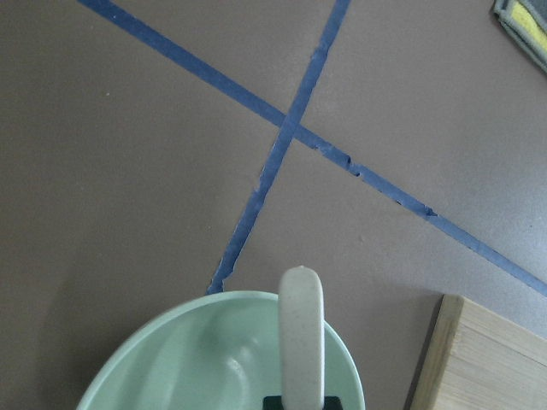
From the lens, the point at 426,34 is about thirty centimetres away.
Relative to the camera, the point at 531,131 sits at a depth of thirty-five centimetres.
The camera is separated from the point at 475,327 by twenty-nine centimetres.
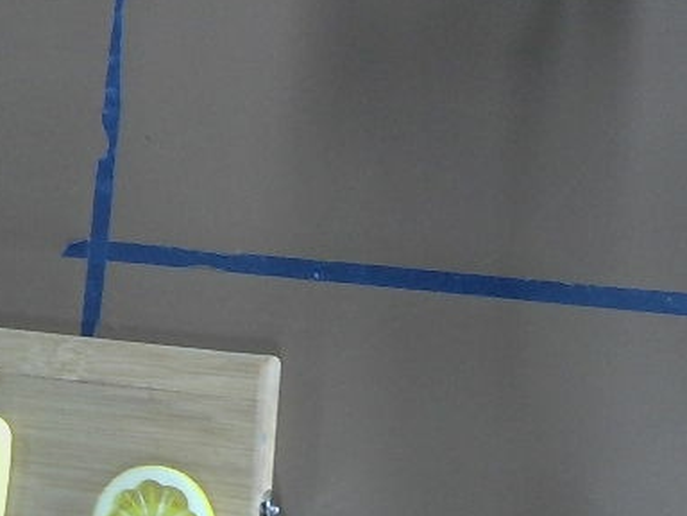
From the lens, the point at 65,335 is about forty-two centimetres away.
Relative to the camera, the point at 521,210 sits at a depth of thirty-eight centimetres.
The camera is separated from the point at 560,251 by thirty-seven centimetres.
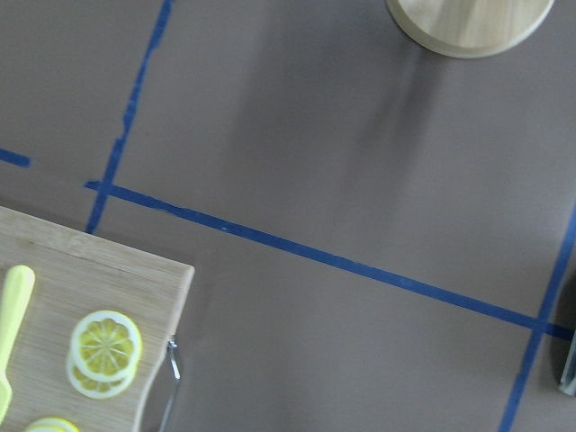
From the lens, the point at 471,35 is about thirty-six centimetres away.
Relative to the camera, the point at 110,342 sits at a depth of thirty-four centimetres.
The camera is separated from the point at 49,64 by thirty-seven centimetres.
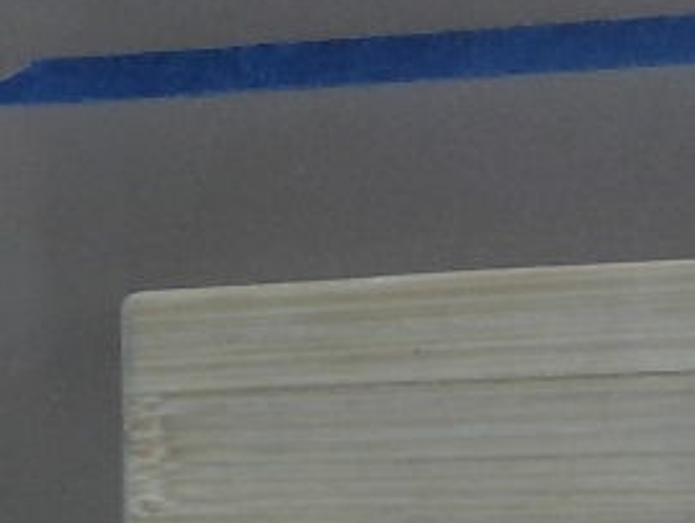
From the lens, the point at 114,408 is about twenty-six centimetres away.
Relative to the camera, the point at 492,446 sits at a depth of twenty-two centimetres.
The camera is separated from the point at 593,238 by twenty-three centimetres.
